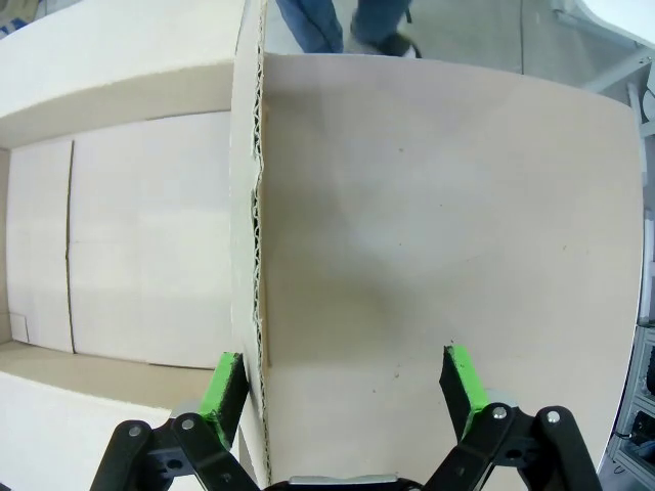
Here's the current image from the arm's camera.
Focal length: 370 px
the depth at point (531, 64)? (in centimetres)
114.2 centimetres

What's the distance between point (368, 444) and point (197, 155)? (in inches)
12.7 inches

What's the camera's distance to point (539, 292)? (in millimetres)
323 millimetres

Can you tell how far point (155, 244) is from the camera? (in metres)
0.325 metres

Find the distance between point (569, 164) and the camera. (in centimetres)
31.9 centimetres

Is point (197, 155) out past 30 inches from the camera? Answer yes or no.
No

